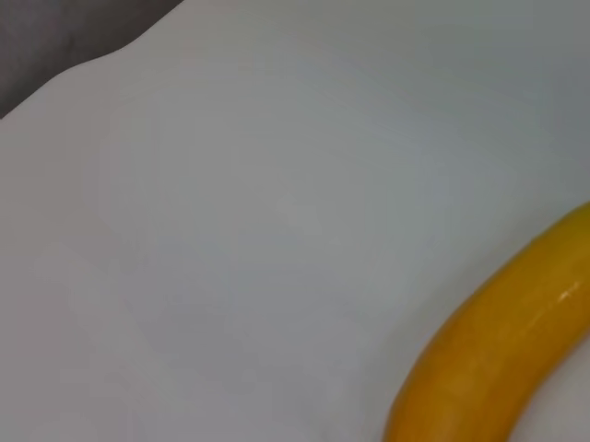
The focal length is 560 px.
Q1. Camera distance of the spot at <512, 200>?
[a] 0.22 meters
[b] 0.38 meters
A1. [a]

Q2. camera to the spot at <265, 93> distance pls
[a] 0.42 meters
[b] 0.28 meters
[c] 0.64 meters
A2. [b]

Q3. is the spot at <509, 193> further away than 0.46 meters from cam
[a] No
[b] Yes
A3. [a]

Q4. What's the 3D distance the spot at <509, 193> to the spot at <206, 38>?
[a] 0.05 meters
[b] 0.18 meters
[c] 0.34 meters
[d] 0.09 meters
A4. [b]

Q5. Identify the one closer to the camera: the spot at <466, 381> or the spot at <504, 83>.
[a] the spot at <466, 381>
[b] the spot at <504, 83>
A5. [a]

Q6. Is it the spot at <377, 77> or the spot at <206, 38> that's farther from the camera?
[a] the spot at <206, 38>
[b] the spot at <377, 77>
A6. [a]

